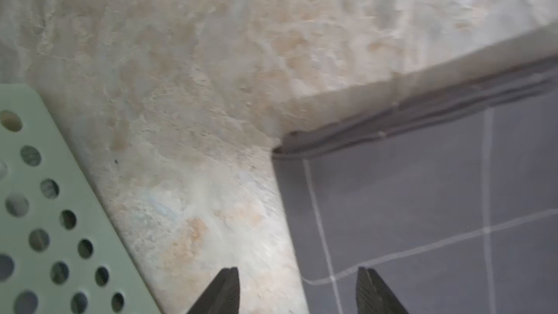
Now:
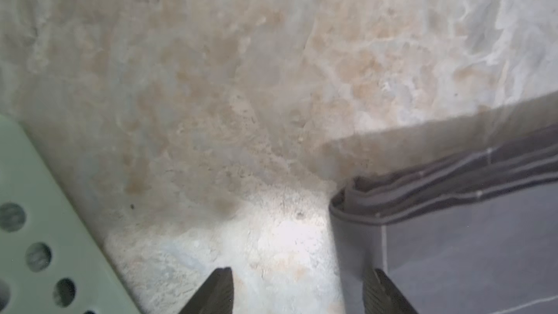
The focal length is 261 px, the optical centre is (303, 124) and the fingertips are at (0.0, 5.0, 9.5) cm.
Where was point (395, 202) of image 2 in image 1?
[317, 143]
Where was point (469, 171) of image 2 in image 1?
[378, 119]
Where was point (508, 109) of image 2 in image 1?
[417, 75]
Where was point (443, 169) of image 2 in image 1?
[357, 118]
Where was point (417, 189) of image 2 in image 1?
[335, 133]
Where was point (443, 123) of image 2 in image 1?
[364, 87]
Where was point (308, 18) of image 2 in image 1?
[247, 6]
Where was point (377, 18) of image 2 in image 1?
[301, 5]
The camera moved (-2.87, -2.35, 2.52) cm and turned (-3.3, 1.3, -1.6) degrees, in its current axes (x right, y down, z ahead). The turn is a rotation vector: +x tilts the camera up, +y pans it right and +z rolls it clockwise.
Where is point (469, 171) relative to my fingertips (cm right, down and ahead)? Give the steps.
In image 1: (378, 119)
Lens distortion: small
Corrected for the turn = (378, 119) rotated by (3.3, -1.3, 1.6) degrees = (372, 106)
Disparity in x = 372 - 469 = -97 px
Pixels from centre = 372 - 303 = 69 px
Depth = (focal length × move right - pixels from centre × move ahead) / disparity = (261 × (-2.87) - 69 × 2.52) / (-97) = (-749.07 - 173.88) / (-97) = -922.95 / (-97) = 9.5 cm
Right of the camera = (x - centre x) × depth / focal length = (469 - 303) × 9.5 / 261 = 6.0 cm
Down from the camera = (y - centre y) × depth / focal length = (171 - 124) × 9.5 / 261 = 1.7 cm
Offset = (right, down, depth) - fingertips = (6.0, 1.7, 9.5) - (0.0, 5.0, 9.5) = (6.0, -3.3, 0.0) cm
Is that point where the fingertips would close? no
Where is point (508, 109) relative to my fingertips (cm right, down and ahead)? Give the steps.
In image 1: (417, 75)
Lens distortion: small
Corrected for the turn = (417, 75) rotated by (3.3, -1.3, 1.6) degrees = (413, 63)
Disparity in x = 413 - 508 = -95 px
Pixels from centre = 413 - 303 = 110 px
Depth = (focal length × move right - pixels from centre × move ahead) / disparity = (261 × (-2.87) - 110 × 2.52) / (-95) = (-749.07 - 277.2) / (-95) = -1026.27 / (-95) = 10.8 cm
Right of the camera = (x - centre x) × depth / focal length = (508 - 303) × 10.8 / 261 = 8.5 cm
Down from the camera = (y - centre y) × depth / focal length = (109 - 124) × 10.8 / 261 = -0.6 cm
Offset = (right, down, depth) - fingertips = (8.5, -0.6, 10.8) - (0.0, 5.0, 9.5) = (8.5, -5.6, 1.3) cm
Is that point where the fingertips would close? no
